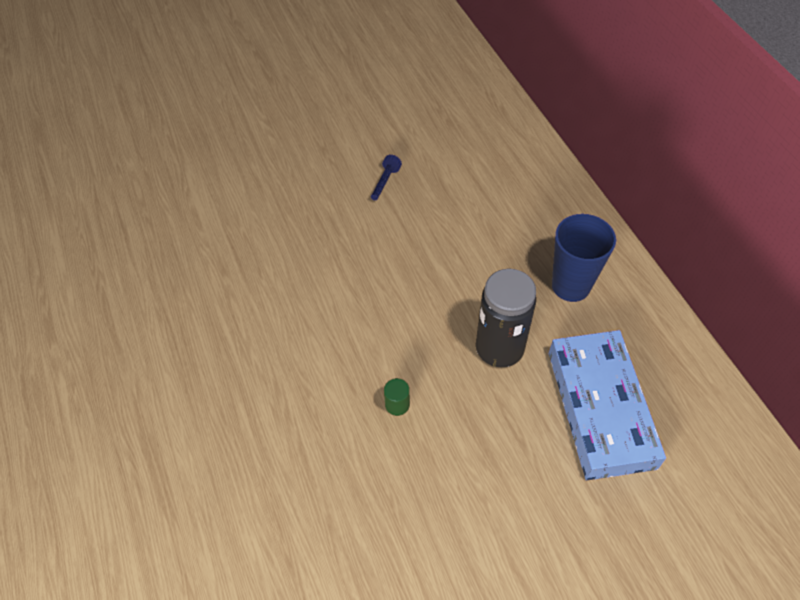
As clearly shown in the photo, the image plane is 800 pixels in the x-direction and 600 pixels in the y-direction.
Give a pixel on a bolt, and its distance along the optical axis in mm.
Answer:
[389,167], 1151 mm

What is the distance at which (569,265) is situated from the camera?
957 mm

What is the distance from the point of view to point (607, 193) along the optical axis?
1.644m

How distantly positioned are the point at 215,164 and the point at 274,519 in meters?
0.580

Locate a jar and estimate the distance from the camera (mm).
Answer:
[505,317], 877 mm

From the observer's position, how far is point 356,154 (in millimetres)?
1193

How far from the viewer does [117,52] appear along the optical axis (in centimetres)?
134.2

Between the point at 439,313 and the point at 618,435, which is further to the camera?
the point at 439,313

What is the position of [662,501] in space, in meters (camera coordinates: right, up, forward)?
(0.304, -0.234, 0.878)

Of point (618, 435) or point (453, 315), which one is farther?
point (453, 315)

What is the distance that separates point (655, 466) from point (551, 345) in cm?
19.1

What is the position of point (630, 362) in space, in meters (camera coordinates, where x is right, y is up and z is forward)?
(0.285, -0.077, 0.936)

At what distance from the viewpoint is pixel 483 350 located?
959 mm

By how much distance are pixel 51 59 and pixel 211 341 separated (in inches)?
26.95

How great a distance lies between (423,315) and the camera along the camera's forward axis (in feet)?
3.364

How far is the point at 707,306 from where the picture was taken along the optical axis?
4.718ft

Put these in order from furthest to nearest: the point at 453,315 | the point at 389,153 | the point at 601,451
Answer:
the point at 389,153
the point at 453,315
the point at 601,451

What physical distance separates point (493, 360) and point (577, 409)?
12.2 cm

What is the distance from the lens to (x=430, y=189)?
1.150 m
